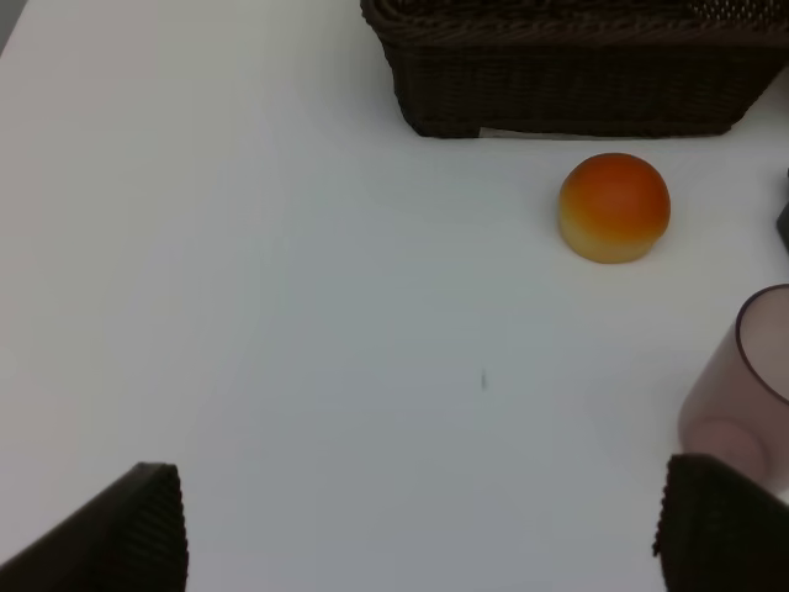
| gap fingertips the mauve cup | 0.230 meters |
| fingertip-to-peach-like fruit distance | 0.349 meters |
